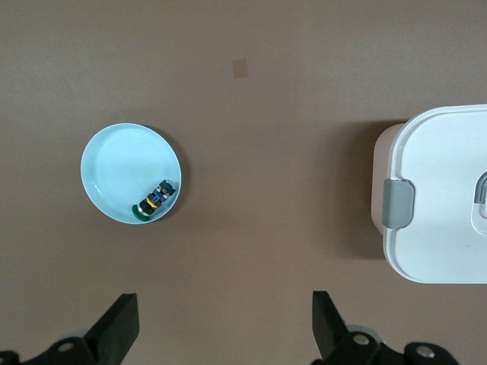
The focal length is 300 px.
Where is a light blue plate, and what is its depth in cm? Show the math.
Position in the image: (127, 159)
Opposite edges: (81, 173), (180, 173)
Apparent size = 180 - 81 = 99 px
Physical size ≈ 18.3 cm
Depth = focal length × physical size / apparent size = 300 × 18.3 / 99 = 55.5 cm
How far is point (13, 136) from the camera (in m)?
0.546
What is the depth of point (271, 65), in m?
0.491
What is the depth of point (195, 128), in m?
0.523
